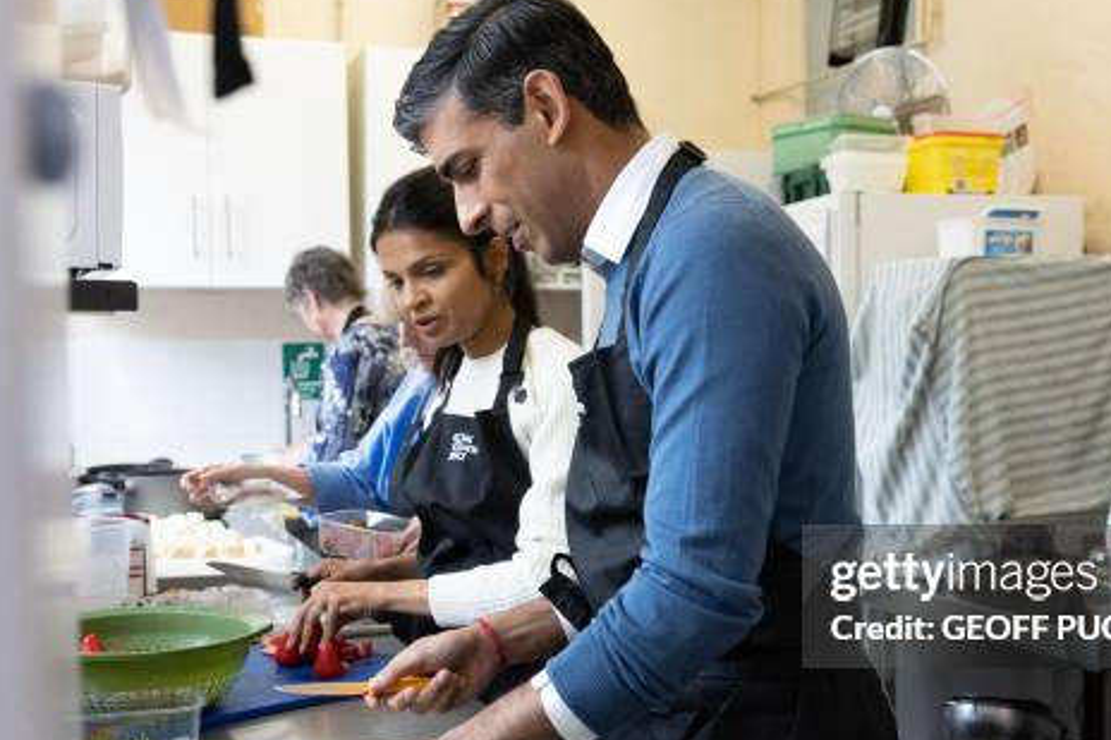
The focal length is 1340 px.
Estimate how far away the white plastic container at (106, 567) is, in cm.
203.5
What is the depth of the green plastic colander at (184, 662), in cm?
152.8
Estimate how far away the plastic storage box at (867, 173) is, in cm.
352.9
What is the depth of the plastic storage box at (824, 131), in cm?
380.8
